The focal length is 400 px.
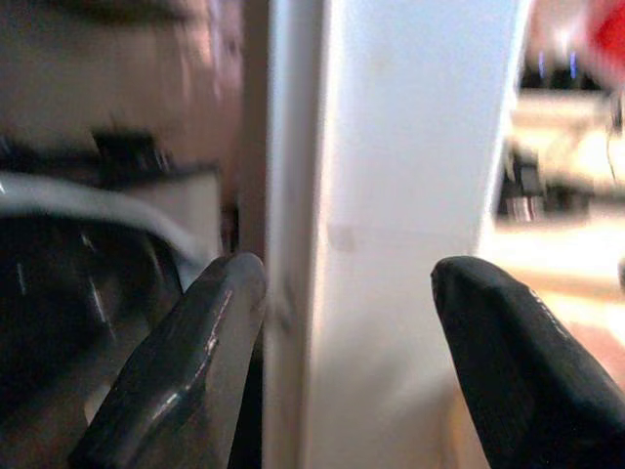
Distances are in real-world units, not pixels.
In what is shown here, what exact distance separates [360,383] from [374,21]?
0.287m

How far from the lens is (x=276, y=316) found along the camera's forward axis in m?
0.333

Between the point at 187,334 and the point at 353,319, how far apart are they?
0.276m

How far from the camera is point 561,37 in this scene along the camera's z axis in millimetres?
331

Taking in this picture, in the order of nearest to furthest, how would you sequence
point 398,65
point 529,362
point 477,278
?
point 529,362
point 477,278
point 398,65

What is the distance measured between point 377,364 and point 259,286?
0.272 m

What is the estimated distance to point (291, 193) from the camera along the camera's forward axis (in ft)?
0.997

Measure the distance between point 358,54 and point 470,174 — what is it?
0.118 meters

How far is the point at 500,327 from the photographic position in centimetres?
6.9

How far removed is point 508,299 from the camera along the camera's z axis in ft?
0.237

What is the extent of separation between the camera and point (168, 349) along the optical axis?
63 mm

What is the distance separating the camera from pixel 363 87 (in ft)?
0.940

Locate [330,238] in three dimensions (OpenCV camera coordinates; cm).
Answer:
(1.2, 0.4, 31.3)

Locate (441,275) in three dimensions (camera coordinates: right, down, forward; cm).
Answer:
(3.1, 1.0, 9.8)

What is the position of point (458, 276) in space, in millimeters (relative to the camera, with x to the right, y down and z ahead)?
(32, 9, 89)

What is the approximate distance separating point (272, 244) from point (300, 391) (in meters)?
0.134

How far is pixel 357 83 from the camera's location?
0.286 metres

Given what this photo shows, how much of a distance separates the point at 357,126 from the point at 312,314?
15.3 cm

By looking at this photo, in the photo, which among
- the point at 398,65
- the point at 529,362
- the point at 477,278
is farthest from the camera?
the point at 398,65

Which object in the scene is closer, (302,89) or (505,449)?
(505,449)

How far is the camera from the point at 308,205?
306 millimetres

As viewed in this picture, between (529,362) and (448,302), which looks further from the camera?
(448,302)
